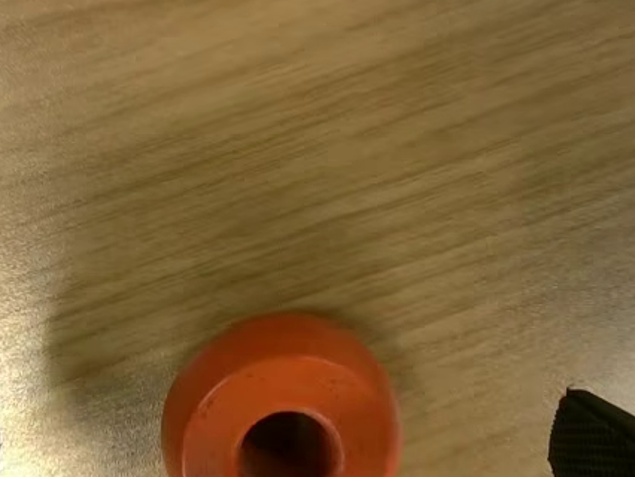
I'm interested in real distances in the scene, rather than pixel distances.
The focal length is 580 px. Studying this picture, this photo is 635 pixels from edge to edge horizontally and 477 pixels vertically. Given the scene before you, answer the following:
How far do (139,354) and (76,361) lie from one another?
0.48 inches

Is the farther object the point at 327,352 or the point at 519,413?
the point at 519,413

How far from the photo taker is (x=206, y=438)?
97 mm

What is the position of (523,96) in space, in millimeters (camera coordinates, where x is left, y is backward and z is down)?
(-41, -117, -28)

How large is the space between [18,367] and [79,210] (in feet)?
0.11

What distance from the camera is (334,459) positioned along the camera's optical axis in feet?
0.33

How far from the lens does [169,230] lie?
0.11 m

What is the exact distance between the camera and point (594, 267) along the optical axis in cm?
12.6

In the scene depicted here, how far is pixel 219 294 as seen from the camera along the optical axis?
0.11m

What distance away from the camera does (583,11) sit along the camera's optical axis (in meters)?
0.12

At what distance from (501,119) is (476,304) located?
1.49 inches

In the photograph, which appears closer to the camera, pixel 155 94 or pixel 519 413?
pixel 155 94

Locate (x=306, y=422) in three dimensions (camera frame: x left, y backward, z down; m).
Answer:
(0.002, -0.112, 0.035)

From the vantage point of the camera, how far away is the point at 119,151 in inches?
4.15

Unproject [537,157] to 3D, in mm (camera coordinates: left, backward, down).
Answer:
(-44, -120, -17)

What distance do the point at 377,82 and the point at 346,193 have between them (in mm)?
22

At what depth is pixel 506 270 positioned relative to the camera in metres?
0.12

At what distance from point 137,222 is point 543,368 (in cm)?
8.9

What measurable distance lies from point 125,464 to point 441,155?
0.09 meters

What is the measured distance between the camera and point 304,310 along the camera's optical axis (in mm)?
117

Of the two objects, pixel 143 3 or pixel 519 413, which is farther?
pixel 519 413
